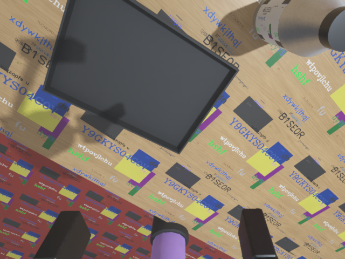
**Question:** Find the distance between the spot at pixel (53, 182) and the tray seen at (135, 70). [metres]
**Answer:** Approx. 1.336 metres

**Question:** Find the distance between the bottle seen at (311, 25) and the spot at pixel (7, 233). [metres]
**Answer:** Approx. 2.157 metres

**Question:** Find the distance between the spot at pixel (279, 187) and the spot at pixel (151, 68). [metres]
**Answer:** Approx. 0.347 metres

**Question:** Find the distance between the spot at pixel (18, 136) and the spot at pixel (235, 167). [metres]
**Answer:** Approx. 0.388 metres

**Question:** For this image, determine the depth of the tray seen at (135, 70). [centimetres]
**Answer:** Approx. 31.9 centimetres

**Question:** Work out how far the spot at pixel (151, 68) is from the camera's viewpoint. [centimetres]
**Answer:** Approx. 31.5 centimetres

